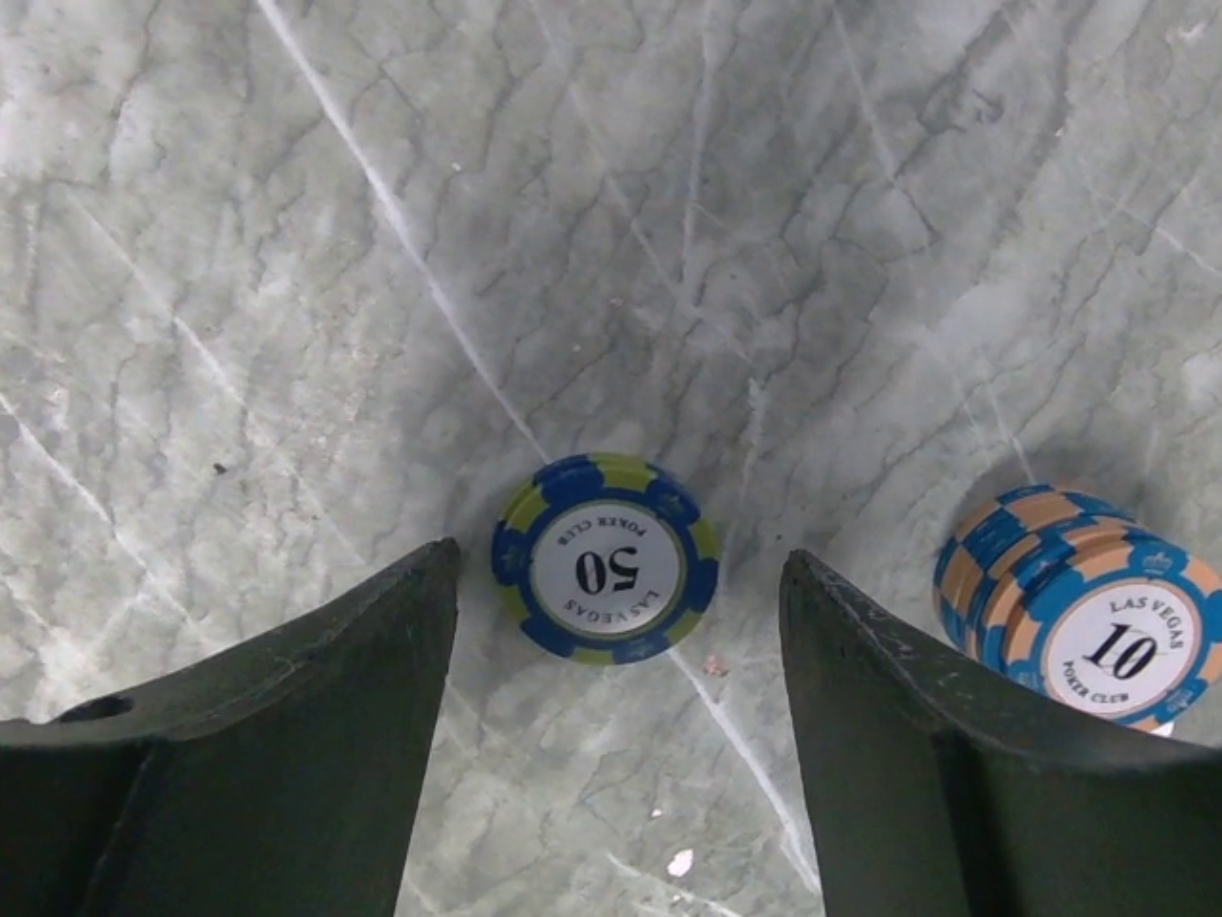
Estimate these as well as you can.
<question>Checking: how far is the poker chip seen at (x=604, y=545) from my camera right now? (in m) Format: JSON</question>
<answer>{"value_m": 0.149}</answer>
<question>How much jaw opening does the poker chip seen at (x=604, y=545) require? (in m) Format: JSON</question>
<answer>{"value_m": 0.039}</answer>
